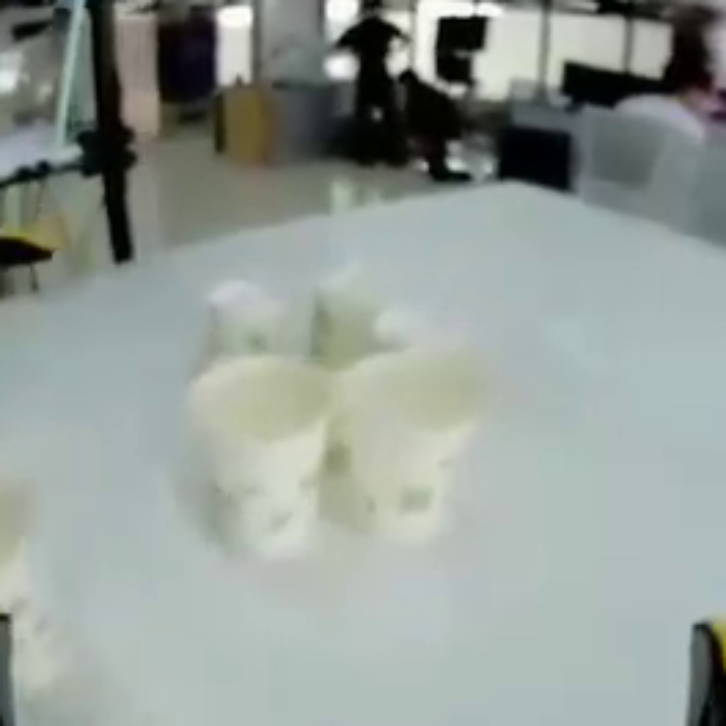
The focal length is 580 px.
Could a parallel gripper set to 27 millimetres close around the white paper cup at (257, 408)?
No.

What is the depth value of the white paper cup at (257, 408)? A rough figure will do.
Around 292 millimetres.

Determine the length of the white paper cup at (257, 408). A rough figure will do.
Around 106 millimetres.

